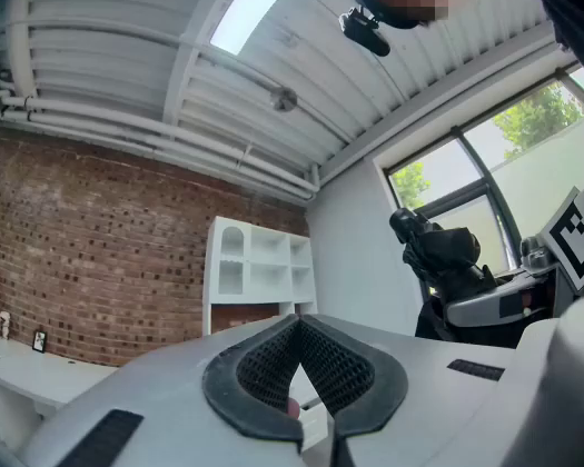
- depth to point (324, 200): 219.3 centimetres.
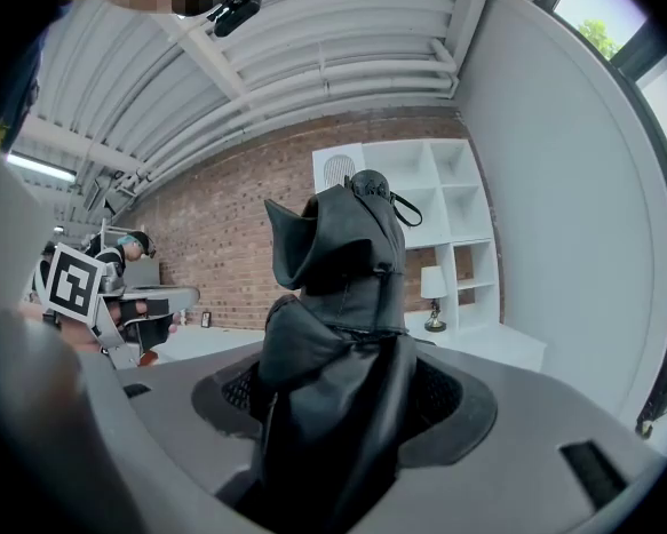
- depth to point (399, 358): 7.4 centimetres.
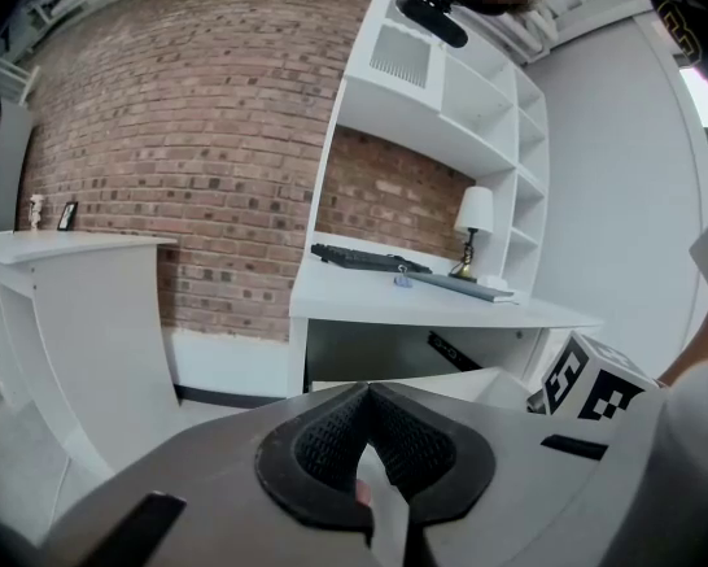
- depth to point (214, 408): 73.6 centimetres.
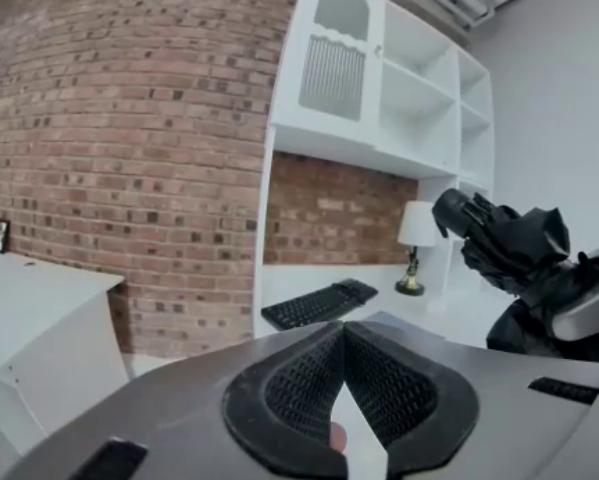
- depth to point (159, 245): 76.5 centimetres.
